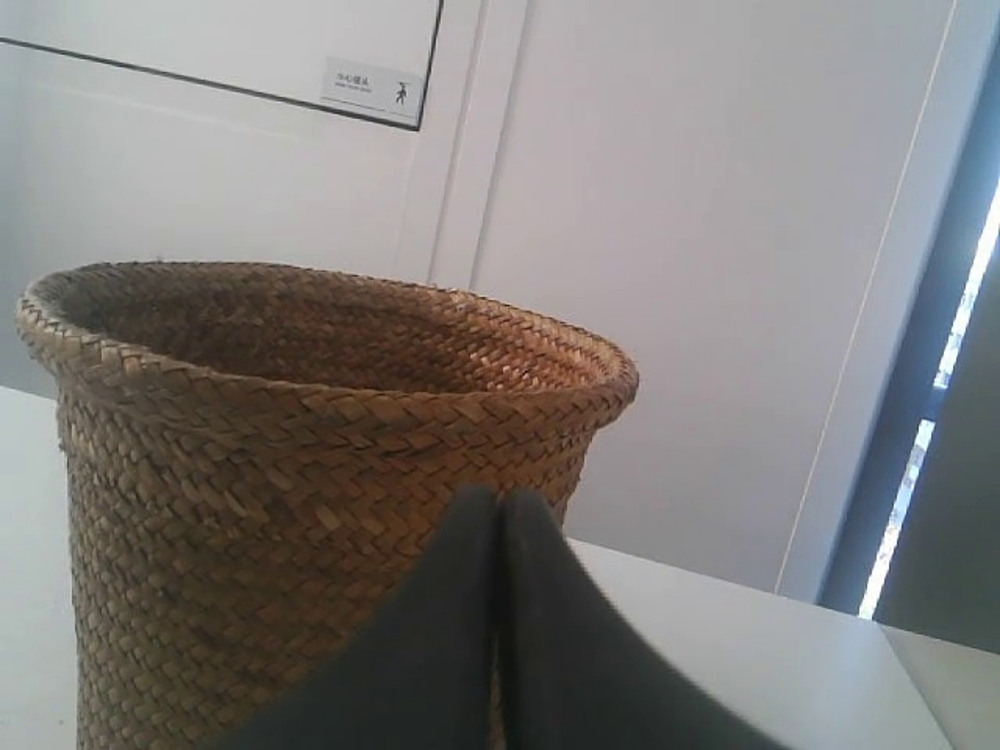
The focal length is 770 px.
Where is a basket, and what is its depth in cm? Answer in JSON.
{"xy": [275, 425], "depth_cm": 23.3}
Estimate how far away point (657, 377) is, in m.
1.034
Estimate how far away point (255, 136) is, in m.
1.035
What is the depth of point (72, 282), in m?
0.325
